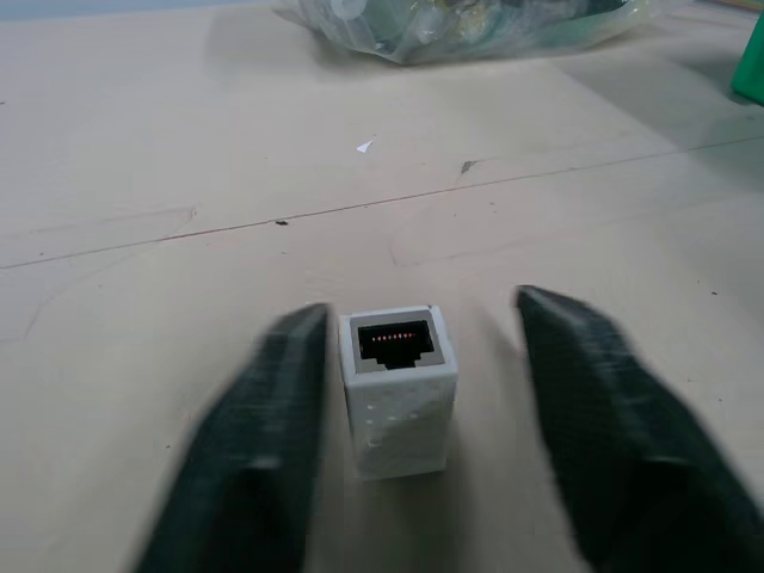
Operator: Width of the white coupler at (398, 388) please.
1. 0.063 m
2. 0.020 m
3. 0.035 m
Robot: 2.
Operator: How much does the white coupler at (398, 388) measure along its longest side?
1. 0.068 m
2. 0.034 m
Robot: 2.
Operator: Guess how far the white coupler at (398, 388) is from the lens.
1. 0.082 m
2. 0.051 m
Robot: 1.
